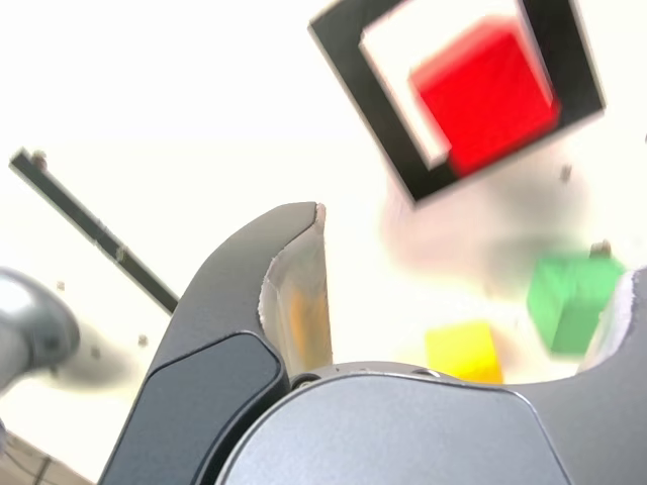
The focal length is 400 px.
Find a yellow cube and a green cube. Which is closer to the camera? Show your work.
Yellow cube: at (463, 349), depth ~ 24.5 cm
Green cube: at (569, 301), depth ~ 19.1 cm
Comparison: 19.1 < 24.5
Closer: green cube
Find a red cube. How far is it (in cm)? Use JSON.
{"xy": [488, 94], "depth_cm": 14.5}
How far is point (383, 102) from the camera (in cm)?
18.9
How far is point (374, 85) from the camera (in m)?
0.185
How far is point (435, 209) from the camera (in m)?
0.216
